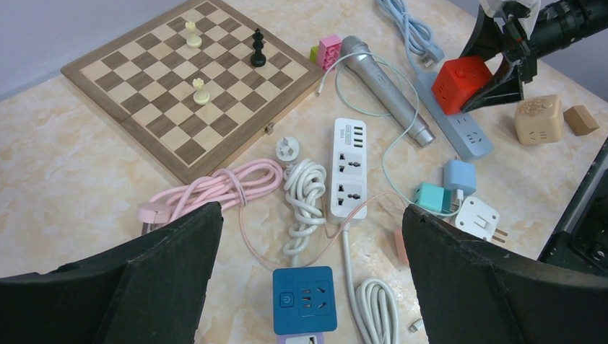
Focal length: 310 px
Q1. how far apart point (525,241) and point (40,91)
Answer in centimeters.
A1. around 75.8 cm

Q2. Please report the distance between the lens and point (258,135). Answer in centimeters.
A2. around 47.0 cm

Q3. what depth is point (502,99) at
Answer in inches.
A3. around 17.3 in

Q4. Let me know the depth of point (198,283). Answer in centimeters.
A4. around 12.1 cm

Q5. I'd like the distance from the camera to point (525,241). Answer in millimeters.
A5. around 445 mm

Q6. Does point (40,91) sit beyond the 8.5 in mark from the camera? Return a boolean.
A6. true

